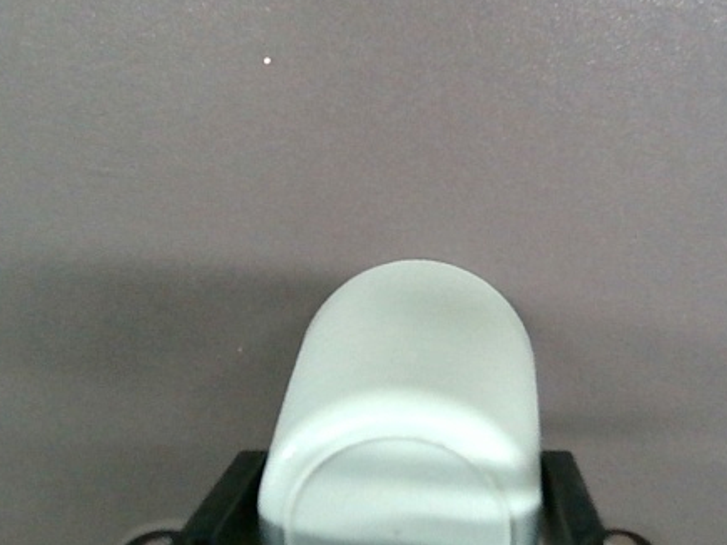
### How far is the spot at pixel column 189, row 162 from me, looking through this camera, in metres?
I'd estimate 0.197 metres.

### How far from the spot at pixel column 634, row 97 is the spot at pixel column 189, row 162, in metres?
Around 0.132 metres, point to point.

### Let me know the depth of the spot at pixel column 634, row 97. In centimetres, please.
Close to 17.9 centimetres.

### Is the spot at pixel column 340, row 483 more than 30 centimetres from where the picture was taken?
nope

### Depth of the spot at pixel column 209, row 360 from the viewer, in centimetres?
I'd estimate 20.8 centimetres.

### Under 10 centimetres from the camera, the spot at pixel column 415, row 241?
nope

